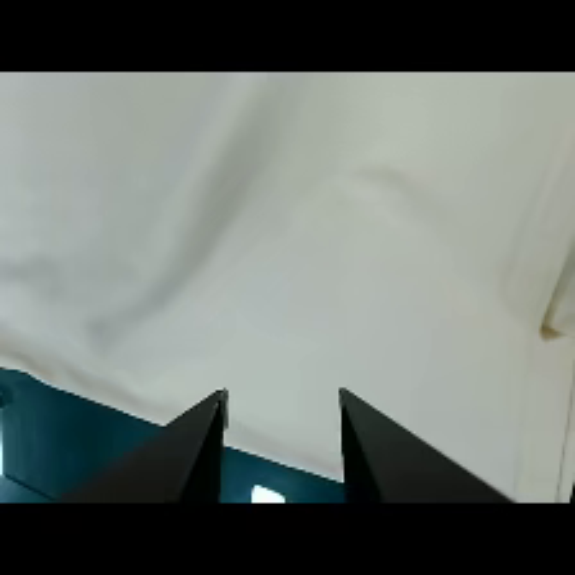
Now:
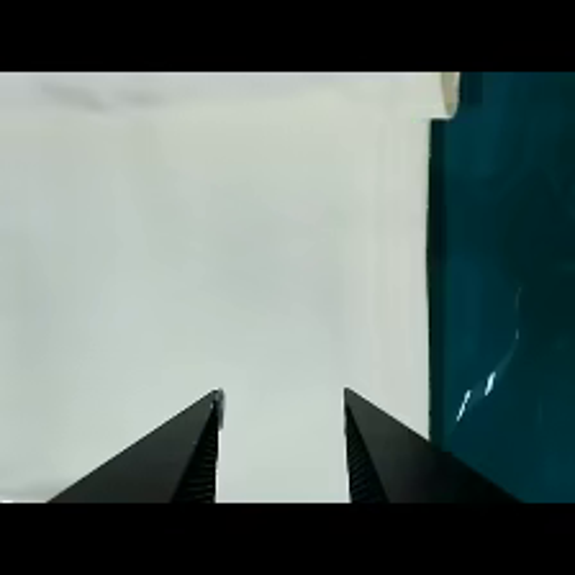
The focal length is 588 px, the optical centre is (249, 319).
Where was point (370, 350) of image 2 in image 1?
[512, 332]
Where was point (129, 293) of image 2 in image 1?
[267, 237]
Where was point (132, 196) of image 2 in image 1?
[297, 140]
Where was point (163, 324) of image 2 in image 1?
[295, 273]
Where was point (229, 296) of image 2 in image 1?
[375, 256]
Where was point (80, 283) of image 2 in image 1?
[217, 219]
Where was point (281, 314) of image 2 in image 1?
[425, 282]
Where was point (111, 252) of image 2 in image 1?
[259, 193]
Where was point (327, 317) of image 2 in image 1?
[474, 292]
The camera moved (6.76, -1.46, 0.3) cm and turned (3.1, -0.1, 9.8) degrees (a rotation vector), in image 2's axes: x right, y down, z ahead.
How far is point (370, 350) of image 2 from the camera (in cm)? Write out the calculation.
Match in image 1: (512, 332)
Lens distortion: small
With the camera's turn undone = (512, 332) rotated by (-3.1, 0.1, -9.8) degrees = (514, 319)
Disparity in x = 514 - 370 = 144 px
Pixels from centre = 514 - 249 = 265 px
Depth = (focal length * move right - pixels from centre * move ahead) / disparity = (588 * 6.76 - 265 * 0.3) / 144 = (3974.88 - 79.5) / 144 = 3895.38 / 144 = 27.1 cm
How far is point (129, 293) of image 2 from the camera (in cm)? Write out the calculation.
Match in image 1: (267, 237)
Lens distortion: small
With the camera's turn undone = (267, 237) rotated by (-3.1, 0.1, -9.8) degrees = (256, 267)
Disparity in x = 256 - 129 = 127 px
Pixels from centre = 256 - 249 = 7 px
Depth = (focal length * move right - pixels from centre * move ahead) / disparity = (588 * 6.76 - 7 * 0.3) / 127 = (3974.88 - 2.1) / 127 = 3972.78 / 127 = 31.3 cm
